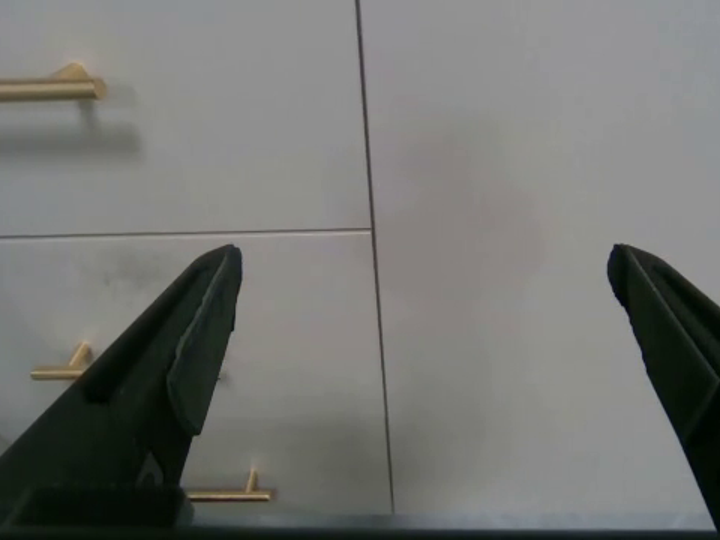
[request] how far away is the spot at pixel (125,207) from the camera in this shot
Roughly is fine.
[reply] Approx. 34 cm
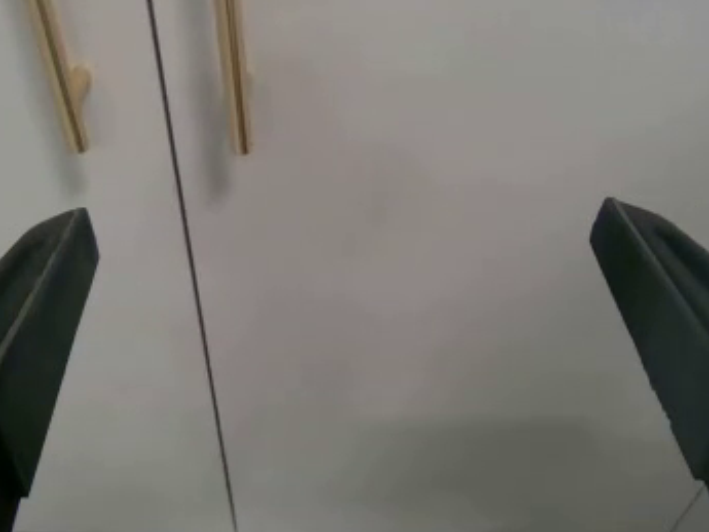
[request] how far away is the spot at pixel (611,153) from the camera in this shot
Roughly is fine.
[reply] Approx. 36 cm
